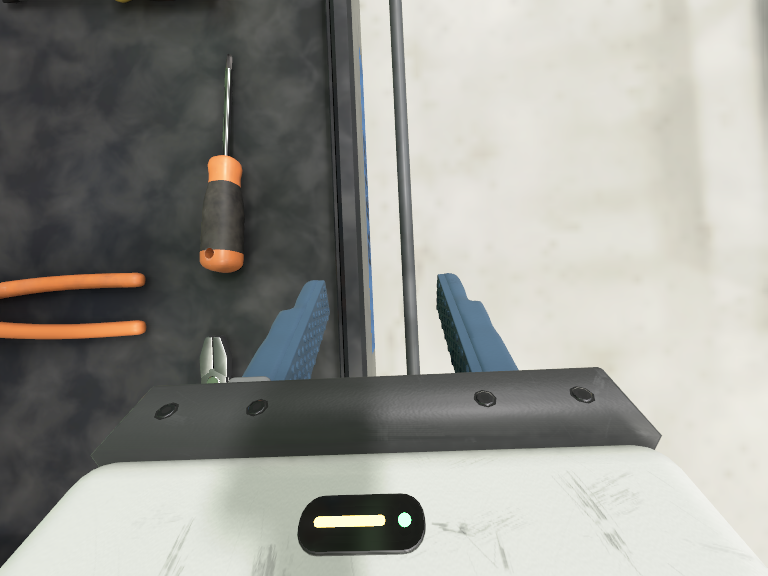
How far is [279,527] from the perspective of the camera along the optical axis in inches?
1.87

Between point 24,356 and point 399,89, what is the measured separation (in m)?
0.416

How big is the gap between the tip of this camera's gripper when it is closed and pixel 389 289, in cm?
78.4

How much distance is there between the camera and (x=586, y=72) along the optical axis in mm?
947

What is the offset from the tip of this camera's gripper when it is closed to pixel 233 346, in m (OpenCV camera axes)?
(-0.138, 0.051, 0.125)

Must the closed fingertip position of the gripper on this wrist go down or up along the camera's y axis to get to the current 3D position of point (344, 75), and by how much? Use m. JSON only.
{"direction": "up", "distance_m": 0.149}

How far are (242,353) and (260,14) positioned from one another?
32.1 centimetres

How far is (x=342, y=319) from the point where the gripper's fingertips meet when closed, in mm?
66

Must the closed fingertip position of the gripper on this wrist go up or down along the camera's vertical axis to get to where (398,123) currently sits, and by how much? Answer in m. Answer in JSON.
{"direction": "up", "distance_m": 0.127}

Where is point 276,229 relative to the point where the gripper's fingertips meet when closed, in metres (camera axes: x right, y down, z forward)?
(-0.099, -0.057, 0.127)

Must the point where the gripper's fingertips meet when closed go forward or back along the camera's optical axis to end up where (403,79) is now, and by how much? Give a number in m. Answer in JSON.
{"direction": "forward", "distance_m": 0.074}

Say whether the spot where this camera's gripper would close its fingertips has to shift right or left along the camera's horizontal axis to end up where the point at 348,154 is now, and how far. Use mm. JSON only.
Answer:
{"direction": "left", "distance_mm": 23}

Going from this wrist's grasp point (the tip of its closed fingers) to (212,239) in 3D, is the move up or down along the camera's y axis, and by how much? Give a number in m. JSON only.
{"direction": "up", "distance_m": 0.043}

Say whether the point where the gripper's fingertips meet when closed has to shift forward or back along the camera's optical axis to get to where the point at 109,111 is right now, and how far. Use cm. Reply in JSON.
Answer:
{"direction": "forward", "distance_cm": 13.7}

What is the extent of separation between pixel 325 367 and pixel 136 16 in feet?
1.259

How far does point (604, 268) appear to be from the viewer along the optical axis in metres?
0.926

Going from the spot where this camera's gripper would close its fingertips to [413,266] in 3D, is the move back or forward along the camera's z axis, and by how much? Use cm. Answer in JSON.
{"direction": "forward", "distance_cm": 6.9}

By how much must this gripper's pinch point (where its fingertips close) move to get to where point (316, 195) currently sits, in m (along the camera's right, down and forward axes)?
(-0.062, -0.089, 0.127)

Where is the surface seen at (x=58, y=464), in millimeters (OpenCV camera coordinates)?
(-303, 164, 292)

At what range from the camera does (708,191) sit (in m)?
0.922
